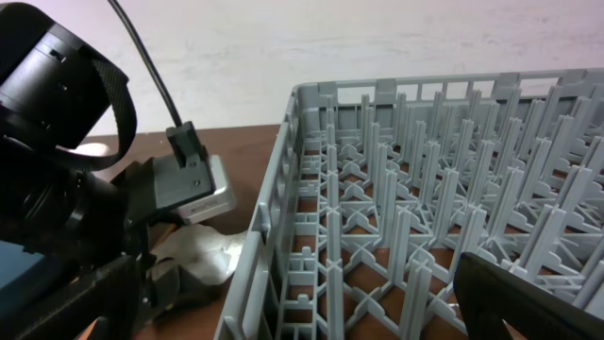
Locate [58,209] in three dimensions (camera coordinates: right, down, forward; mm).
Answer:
(-146, 25, 185)

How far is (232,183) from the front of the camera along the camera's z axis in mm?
442

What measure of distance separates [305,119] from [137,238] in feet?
1.165

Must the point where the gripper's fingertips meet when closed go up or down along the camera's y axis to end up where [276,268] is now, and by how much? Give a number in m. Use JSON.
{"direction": "down", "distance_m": 0.046}

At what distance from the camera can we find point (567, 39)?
517 millimetres

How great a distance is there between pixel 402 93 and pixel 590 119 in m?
0.268

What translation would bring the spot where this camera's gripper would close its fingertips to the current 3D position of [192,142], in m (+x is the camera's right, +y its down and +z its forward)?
(-0.077, -0.054, 0.129)

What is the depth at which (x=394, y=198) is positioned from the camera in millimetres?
291

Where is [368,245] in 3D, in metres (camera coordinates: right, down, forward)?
(0.070, 0.077, 0.310)

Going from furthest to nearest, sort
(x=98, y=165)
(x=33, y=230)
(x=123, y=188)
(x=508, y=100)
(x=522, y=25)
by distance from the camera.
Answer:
(x=522, y=25) > (x=508, y=100) > (x=123, y=188) > (x=98, y=165) > (x=33, y=230)

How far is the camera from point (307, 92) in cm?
50.5

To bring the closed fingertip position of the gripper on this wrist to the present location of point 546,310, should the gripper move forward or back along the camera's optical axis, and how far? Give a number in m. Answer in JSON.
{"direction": "back", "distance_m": 0.033}

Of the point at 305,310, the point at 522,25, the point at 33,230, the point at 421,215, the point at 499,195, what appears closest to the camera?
the point at 33,230

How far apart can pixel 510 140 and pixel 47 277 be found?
0.512 meters

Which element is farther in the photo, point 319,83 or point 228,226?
point 319,83

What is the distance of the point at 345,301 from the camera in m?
0.264

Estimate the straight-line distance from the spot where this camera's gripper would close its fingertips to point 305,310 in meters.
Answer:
0.187

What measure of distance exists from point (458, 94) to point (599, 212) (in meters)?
0.271

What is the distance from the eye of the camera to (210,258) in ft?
0.956

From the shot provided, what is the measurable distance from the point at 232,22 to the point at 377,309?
0.500 meters

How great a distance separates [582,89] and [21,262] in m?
0.749

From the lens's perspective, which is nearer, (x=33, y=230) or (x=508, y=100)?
(x=33, y=230)

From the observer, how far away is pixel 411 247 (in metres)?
0.304

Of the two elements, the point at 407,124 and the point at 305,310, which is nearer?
the point at 305,310

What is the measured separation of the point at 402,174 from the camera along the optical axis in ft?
1.383

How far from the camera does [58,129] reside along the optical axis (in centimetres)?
17.7

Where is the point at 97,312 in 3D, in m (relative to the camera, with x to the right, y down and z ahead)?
(-0.047, 0.034, 0.071)
